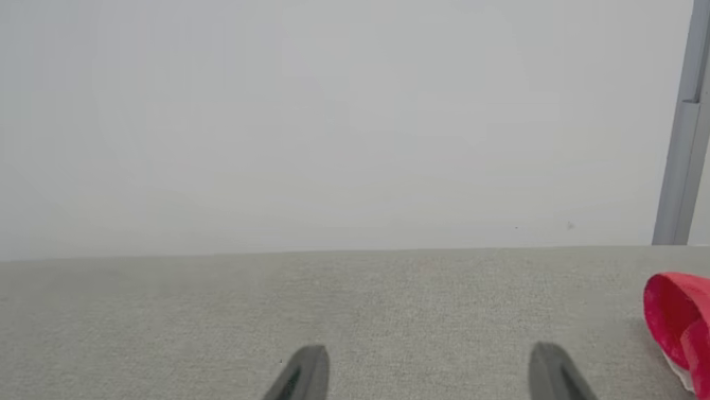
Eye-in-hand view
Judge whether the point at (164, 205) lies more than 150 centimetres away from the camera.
No.

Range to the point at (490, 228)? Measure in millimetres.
640 millimetres.

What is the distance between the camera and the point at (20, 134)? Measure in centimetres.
66.9 centimetres.

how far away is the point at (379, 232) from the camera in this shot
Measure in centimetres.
65.9 centimetres.

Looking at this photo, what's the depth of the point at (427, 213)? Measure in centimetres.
64.4 centimetres.

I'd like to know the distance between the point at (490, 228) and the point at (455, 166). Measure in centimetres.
9.2 centimetres.

